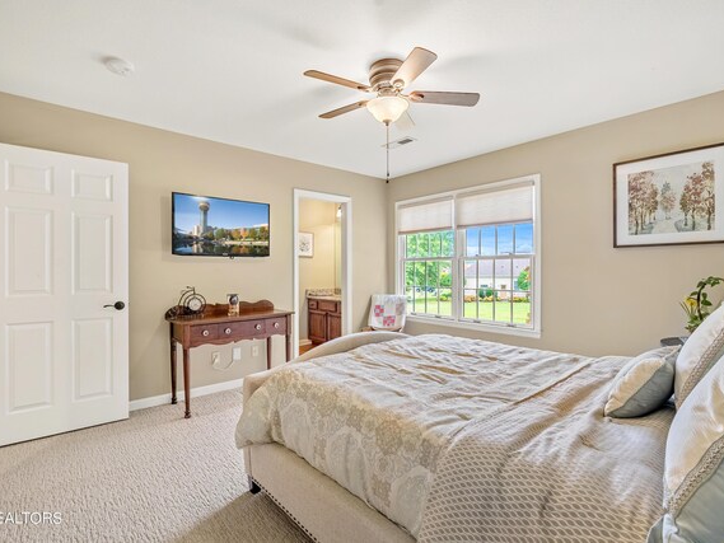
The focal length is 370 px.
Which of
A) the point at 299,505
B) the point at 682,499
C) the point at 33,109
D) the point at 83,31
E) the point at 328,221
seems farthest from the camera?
the point at 328,221

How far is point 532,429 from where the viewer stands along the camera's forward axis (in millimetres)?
1191

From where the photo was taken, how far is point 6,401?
99.9 inches

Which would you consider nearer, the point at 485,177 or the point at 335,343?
the point at 335,343

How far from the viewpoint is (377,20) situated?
197 cm

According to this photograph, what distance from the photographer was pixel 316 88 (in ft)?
8.76

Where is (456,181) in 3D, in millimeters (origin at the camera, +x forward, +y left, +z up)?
(4540, -1150, 1109)

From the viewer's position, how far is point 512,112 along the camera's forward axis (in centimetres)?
312

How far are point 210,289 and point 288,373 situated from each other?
7.27 ft

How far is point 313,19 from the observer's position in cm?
195

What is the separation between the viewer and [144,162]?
3322 millimetres

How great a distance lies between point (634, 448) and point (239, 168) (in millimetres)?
3896

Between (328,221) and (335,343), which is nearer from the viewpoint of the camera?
(335,343)

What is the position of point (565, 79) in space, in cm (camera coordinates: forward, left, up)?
(258, -141, 133)

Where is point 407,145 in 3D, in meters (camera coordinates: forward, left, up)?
(3.94, -0.48, 1.35)

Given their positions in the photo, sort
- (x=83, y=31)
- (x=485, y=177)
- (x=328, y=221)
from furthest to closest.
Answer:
(x=328, y=221), (x=485, y=177), (x=83, y=31)

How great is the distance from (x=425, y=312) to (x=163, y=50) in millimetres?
3902

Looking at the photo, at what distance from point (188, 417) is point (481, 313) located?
126 inches

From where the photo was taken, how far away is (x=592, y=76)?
8.35ft

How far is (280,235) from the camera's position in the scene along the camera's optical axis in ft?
13.9

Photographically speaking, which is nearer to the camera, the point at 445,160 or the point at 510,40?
the point at 510,40

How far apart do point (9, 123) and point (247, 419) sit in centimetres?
291

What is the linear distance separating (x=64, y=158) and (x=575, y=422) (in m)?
3.62
